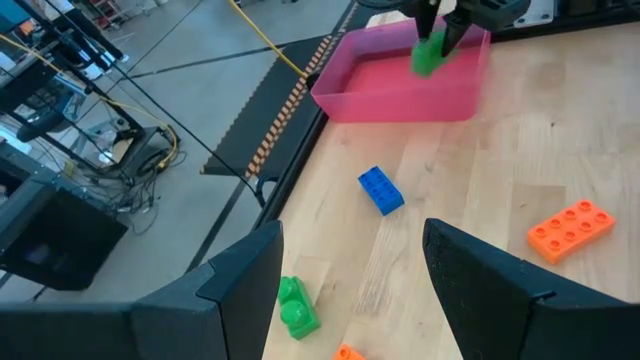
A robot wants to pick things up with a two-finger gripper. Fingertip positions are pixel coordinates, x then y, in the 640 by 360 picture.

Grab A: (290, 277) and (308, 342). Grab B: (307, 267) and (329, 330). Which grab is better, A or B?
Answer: A

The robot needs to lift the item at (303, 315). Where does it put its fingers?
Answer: [[271, 321], [326, 288]]

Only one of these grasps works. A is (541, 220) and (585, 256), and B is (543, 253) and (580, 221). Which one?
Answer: A

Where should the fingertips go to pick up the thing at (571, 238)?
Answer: [[543, 214], [593, 256]]

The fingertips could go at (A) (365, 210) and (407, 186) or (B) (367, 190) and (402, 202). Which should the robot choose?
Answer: A

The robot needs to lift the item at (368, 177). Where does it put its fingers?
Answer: [[363, 203], [398, 181]]

